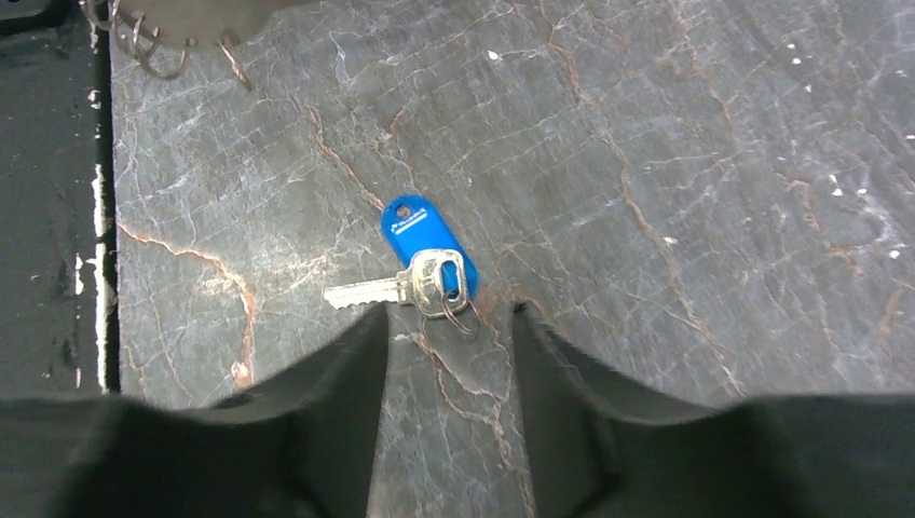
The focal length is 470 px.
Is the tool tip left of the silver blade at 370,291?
nope
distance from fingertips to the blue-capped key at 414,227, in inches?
The Euclidean distance from the gripper fingertips to the blue-capped key at 414,227 is 1.7 in.
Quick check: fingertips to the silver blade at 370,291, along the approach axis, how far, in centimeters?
Along the gripper's pointing direction, the silver blade at 370,291 lies ahead of the fingertips by 2.0 cm.
